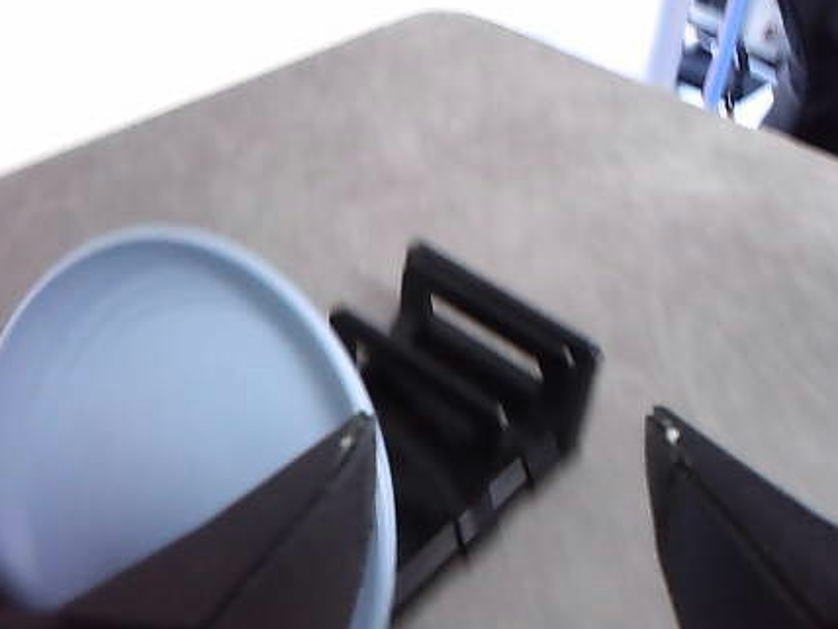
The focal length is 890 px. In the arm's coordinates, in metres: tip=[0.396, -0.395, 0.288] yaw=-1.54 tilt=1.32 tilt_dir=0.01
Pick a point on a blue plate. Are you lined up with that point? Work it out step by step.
Blue plate: at (165, 371)
Where the gripper would land if lowered straight down: below the picture
Offset right in the picture ≈ -0.114 m
Offset up in the picture ≈ 0.151 m
Picture right, in the arm's axes = (cos(yaw), sin(yaw)) = (cos(-1.54), sin(-1.54)) = (0.031, -1.000)
Picture up, in the arm's axes = (-sin(yaw), cos(yaw)) = (1.000, 0.031)
Move = offset right × picture right + offset up × picture up = -0.114 × (0.031, -1.000) + 0.151 × (1.000, 0.031) = (0.147, 0.119) m
Goal = tip + move = (0.396, -0.395) + (0.147, 0.119) = (0.543, -0.276) m
Distance to move = √(0.147² + 0.119²) = 0.189 m
Lined up (within 0.02 m)? 0.189 ≥ 0.02, so no
